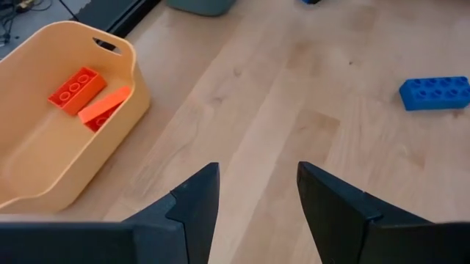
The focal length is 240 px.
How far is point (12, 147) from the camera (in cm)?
28.7
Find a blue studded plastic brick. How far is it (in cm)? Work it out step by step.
Pixel: (429, 94)
Edge pixels: (434, 77), (435, 109)
Apparent size = sqrt((435 - 434)^2 + (109 - 77)^2) = 32 px
Actual size: about 3.5 cm
Depth = focal length * actual size / apparent size = 240 * 3.5 / 32 = 26.2 cm
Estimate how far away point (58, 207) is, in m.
0.240
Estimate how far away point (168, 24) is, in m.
0.383
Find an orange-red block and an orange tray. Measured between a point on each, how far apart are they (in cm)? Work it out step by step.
Orange-red block: pixel (85, 83), depth: about 30.5 cm
Orange tray: pixel (54, 154), depth: about 28.6 cm
Gap across the image: about 9.3 cm
Depth gap = 30.5 - 28.6 = 1.9 cm
Straight-line distance = sqrt(gap across the image^2 + depth gap^2) = sqrt(9.3^2 + 1.9^2) = 9.5 cm
